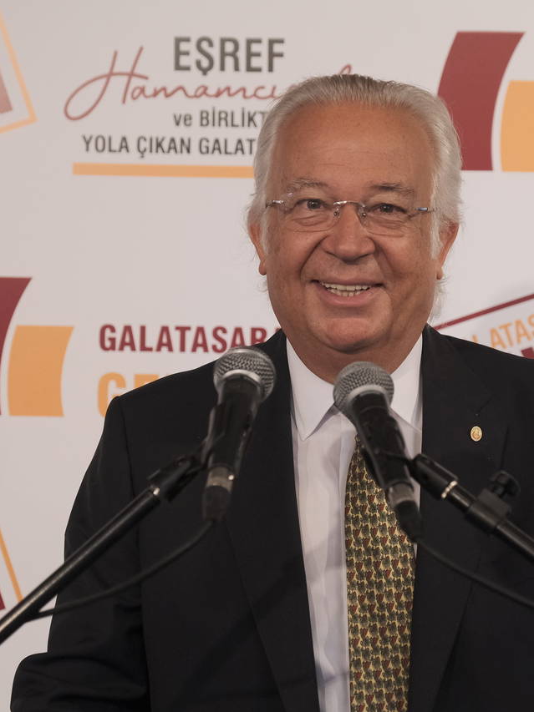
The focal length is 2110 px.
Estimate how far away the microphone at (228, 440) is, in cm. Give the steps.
Edge pixels: (244, 348), (220, 518)
Actual size parallel to the image plane ≈ 13.7 cm
Apparent size = sqrt((244 - 220)^2 + (518 - 348)^2) = 172 px
Depth = focal length * actual size / apparent size = 2110 * 13.7 / 172 = 168.1 cm
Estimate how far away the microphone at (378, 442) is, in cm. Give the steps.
Edge pixels: (369, 362), (408, 538)
Actual size parallel to the image plane ≈ 14.4 cm
Apparent size = sqrt((408 - 369)^2 + (538 - 362)^2) = 180 px
Depth = focal length * actual size / apparent size = 2110 * 14.4 / 180 = 168.8 cm
